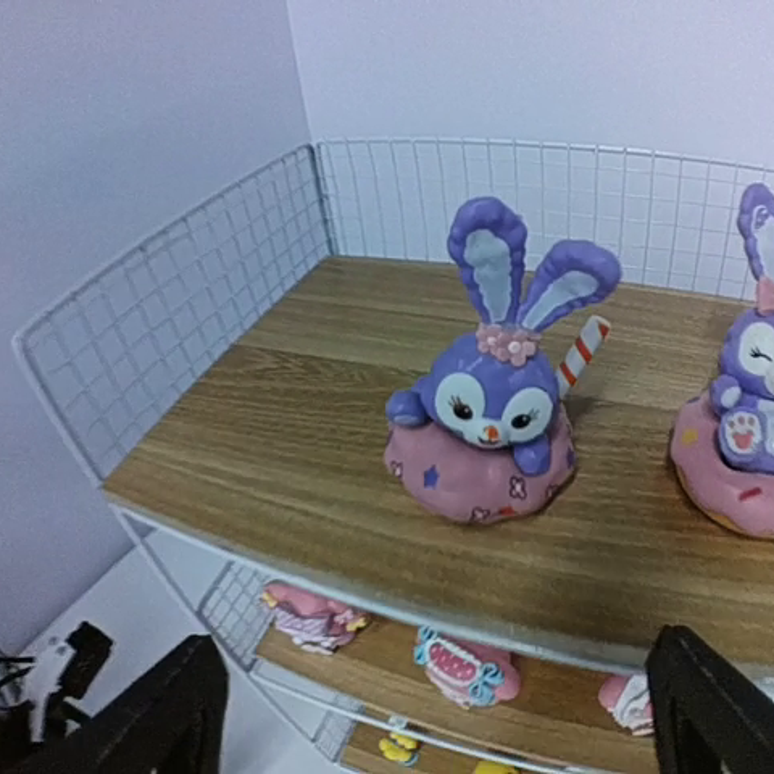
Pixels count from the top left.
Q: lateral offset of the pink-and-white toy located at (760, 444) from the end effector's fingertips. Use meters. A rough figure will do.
right: 0.09 m
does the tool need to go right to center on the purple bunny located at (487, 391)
yep
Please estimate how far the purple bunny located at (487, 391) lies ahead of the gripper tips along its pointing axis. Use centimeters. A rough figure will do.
6 cm
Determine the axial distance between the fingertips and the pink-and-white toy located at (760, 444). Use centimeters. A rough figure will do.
5 cm
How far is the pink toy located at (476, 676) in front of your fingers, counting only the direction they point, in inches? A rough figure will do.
3 in
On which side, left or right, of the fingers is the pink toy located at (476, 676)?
right
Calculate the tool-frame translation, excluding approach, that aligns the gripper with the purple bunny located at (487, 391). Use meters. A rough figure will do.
right: 0.01 m, then up: 0.03 m
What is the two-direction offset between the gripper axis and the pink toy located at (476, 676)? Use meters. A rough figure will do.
right: 0.02 m, then down: 0.13 m
